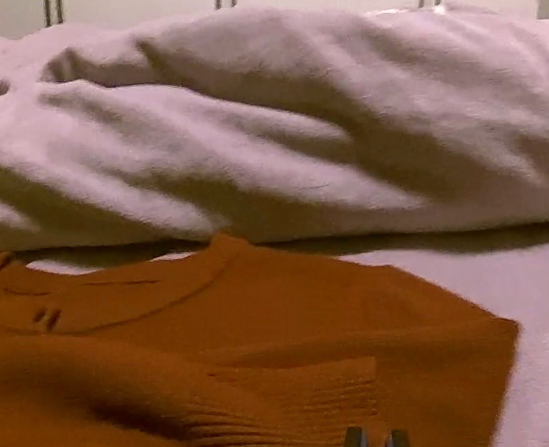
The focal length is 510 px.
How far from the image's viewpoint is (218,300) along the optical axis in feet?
0.89

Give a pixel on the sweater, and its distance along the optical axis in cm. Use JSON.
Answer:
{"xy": [28, 393], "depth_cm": 17.7}

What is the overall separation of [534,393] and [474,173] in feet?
0.48

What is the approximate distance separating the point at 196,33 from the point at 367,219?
0.20 metres

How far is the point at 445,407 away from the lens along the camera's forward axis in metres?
0.18

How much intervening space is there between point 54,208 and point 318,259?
0.19 meters

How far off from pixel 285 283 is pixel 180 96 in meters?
0.17

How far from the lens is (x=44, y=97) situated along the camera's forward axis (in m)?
0.40

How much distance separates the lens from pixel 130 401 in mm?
165

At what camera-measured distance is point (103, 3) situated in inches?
77.82

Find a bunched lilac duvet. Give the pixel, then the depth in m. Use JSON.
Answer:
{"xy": [369, 134], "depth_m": 0.304}

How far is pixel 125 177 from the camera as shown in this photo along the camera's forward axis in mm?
335

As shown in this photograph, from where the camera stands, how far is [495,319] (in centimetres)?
20.6

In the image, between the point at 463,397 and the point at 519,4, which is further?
the point at 519,4

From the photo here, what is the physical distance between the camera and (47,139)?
0.36m

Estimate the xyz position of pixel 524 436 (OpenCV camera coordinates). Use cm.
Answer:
(9.9, 8.3, 17.2)

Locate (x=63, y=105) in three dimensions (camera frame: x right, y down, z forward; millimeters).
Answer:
(-172, -100, 381)

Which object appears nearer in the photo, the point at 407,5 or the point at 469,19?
the point at 469,19

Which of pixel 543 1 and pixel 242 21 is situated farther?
pixel 543 1
